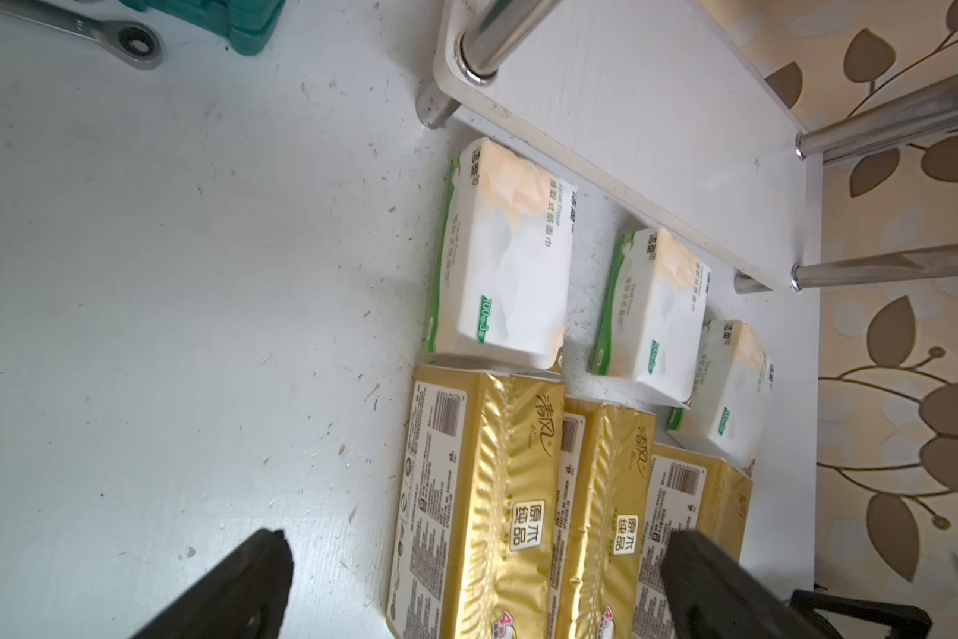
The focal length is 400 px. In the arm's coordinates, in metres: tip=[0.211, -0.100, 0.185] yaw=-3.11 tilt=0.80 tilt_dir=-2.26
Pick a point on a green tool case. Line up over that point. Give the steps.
Green tool case: pixel (232, 2)
Going straight down, the gripper lands at: (315, 438)
Error right in the picture ≈ -0.055 m
Error up in the picture ≈ 0.203 m
Picture right, in the arm's axes = (cos(yaw), sin(yaw)) = (cos(-3.11), sin(-3.11)) = (-1.000, -0.032)
Picture up, in the arm's axes = (-sin(yaw), cos(yaw)) = (0.032, -1.000)
Move = error right × picture right + error up × picture up = -0.055 × (-1.000, -0.032) + 0.203 × (0.032, -1.000) = (0.061, -0.201) m
Target = tip + move = (0.211, -0.100) + (0.061, -0.201) = (0.272, -0.301) m
Length of the move = √(0.061² + (-0.201)²) = 0.210 m
Already lined up (within 0.02 m)? 0.210 ≥ 0.02, so no
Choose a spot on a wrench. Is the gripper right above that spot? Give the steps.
Wrench: pixel (129, 39)
Going straight down, the gripper lands at: (315, 438)
Error right in the picture ≈ -0.096 m
Error up in the picture ≈ 0.195 m
Picture right, in the arm's axes = (cos(yaw), sin(yaw)) = (cos(-3.11), sin(-3.11)) = (-1.000, -0.032)
Picture up, in the arm's axes = (-sin(yaw), cos(yaw)) = (0.032, -1.000)
Move = error right × picture right + error up × picture up = -0.096 × (-1.000, -0.032) + 0.195 × (0.032, -1.000) = (0.102, -0.192) m
Target = tip + move = (0.211, -0.100) + (0.102, -0.192) = (0.313, -0.292) m
Length of the move = √(0.102² + (-0.192)²) = 0.217 m
Lined up (within 0.02 m)? 0.217 ≥ 0.02, so no
